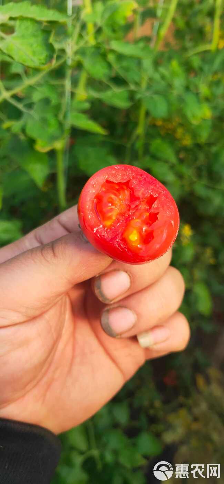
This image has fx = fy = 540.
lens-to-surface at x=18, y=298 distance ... 21.9 cm
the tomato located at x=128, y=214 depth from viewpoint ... 20.3 cm
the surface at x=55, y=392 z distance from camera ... 26.6 cm
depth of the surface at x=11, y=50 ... 19.8 cm
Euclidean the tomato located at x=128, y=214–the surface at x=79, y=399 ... 11.8 cm
